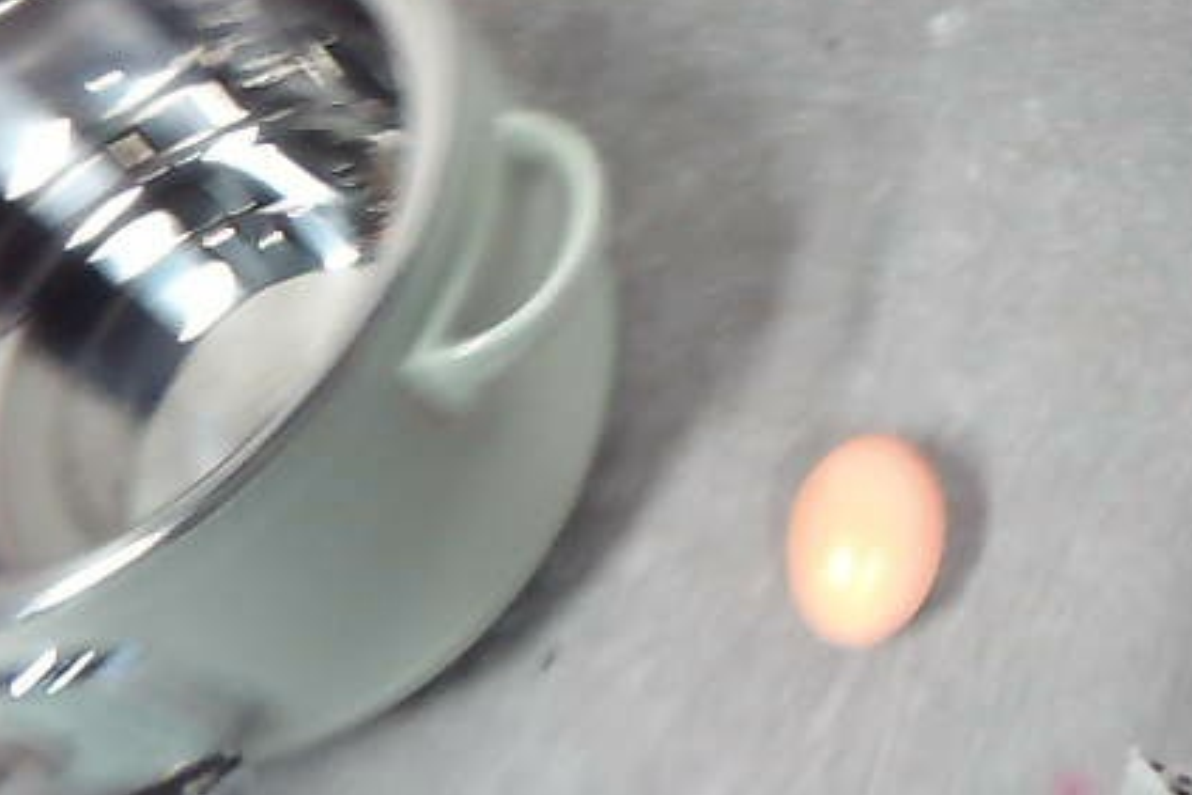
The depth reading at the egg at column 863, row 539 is 33.9 cm.
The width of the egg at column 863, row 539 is 4.3 cm.
